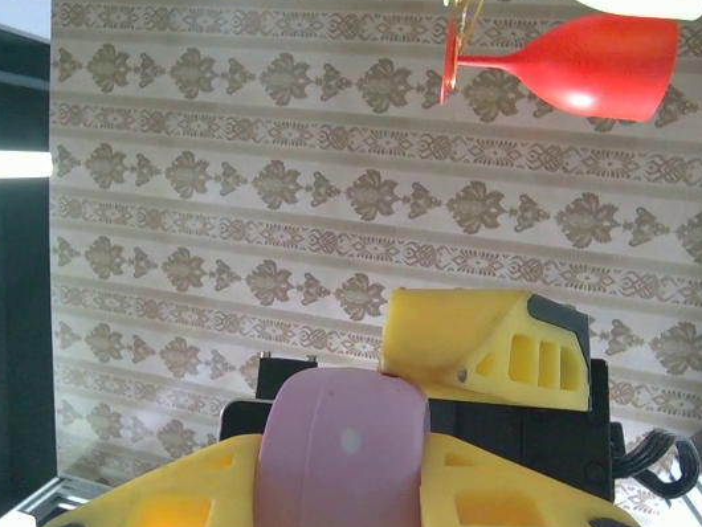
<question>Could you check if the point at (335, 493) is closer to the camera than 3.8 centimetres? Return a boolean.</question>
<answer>False</answer>
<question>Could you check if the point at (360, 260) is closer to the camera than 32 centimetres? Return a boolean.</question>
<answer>False</answer>
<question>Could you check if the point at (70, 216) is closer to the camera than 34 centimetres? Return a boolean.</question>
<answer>False</answer>
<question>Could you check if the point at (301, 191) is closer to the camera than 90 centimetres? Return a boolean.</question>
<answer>True</answer>
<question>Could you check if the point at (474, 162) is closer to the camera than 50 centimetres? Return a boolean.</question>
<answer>False</answer>
